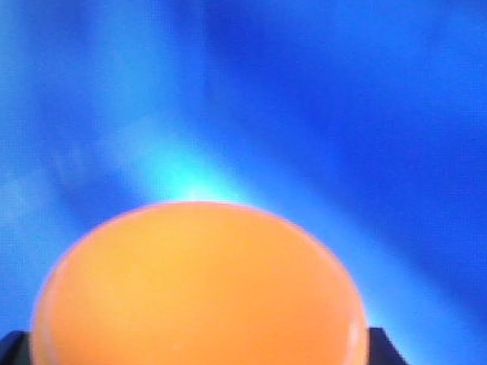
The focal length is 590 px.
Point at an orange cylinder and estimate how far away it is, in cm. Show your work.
Position in the image: (200, 322)
Endpoints: (31, 358), (368, 358)
Size in pixels = 368 − 31 = 337 px
True size ≈ 4.5 cm
Distance = focal length × true size ÷ size in pixels = 590 × 4.5 ÷ 337 = 7.9 cm
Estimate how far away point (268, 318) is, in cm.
8.2
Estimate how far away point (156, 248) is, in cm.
9.2
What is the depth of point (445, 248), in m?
0.317
